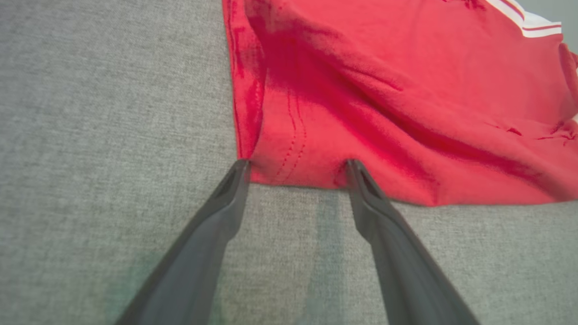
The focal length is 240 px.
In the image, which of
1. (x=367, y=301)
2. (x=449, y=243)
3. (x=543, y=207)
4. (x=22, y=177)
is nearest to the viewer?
(x=22, y=177)

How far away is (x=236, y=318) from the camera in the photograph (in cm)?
9.0

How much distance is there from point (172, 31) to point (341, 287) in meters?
0.14

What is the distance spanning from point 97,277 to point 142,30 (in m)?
0.11

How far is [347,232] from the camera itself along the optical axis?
0.11m

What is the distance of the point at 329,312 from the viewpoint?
0.10 metres

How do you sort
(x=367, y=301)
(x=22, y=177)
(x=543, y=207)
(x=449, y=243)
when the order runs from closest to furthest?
(x=22, y=177), (x=367, y=301), (x=449, y=243), (x=543, y=207)

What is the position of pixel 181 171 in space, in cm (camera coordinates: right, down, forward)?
(-4.4, 0.4, 9.8)

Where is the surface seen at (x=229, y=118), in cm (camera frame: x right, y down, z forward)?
(-2.7, -2.0, 11.0)

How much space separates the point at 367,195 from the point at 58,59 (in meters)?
0.14

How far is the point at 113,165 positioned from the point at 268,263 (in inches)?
2.82

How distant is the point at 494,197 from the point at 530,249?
44 mm

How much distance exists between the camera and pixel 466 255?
130 mm

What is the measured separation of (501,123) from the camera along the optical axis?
15.9 centimetres

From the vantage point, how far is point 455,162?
0.14m

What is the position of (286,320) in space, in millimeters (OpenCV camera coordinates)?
(-1, 62, 95)

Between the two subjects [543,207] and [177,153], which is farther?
[543,207]

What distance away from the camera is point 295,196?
11.0cm

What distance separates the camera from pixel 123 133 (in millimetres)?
95

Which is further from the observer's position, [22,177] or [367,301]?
[367,301]

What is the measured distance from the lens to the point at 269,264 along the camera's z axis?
0.10m

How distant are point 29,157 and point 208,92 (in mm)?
70

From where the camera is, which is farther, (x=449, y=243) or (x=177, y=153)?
(x=449, y=243)
